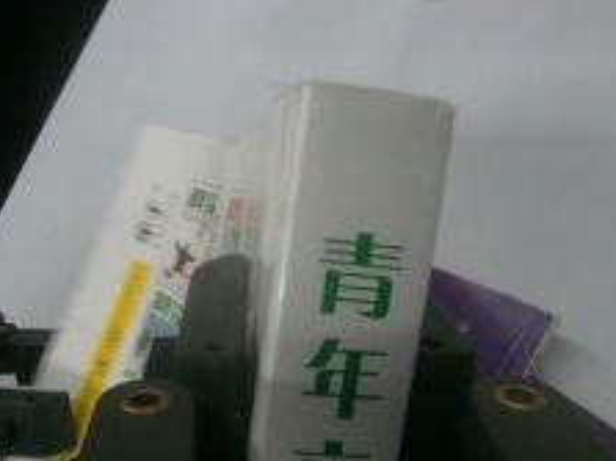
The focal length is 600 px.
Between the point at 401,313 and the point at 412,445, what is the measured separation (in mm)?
20

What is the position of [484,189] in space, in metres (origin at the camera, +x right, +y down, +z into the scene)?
(0.058, -0.013, 0.209)

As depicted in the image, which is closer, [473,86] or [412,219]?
[412,219]

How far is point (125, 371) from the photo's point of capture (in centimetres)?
20.3

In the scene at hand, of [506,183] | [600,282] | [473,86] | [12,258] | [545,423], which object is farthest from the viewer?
[12,258]

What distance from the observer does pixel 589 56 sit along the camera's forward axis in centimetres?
20.6

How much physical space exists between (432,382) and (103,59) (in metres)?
0.426

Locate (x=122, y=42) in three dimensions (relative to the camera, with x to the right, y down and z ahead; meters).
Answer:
(-0.135, -0.136, 0.432)

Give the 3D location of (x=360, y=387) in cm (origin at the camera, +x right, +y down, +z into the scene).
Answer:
(0.6, 1.9, 7.3)

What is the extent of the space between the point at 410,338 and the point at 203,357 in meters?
0.026

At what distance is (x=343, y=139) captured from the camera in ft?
0.235

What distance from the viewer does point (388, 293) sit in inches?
2.88

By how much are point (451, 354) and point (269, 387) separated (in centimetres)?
2.5

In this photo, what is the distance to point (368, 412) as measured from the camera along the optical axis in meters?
0.073

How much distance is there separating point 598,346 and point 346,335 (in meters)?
0.122

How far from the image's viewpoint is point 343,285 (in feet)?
0.236

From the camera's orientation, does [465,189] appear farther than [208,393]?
Yes

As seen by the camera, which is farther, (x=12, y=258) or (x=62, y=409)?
(x=12, y=258)

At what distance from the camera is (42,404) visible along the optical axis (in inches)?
7.42

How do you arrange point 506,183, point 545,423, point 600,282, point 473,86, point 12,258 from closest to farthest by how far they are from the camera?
point 545,423, point 600,282, point 506,183, point 473,86, point 12,258

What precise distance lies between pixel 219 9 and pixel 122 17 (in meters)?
0.123

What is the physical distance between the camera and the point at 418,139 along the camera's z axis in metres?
0.073

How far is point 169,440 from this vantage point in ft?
0.199
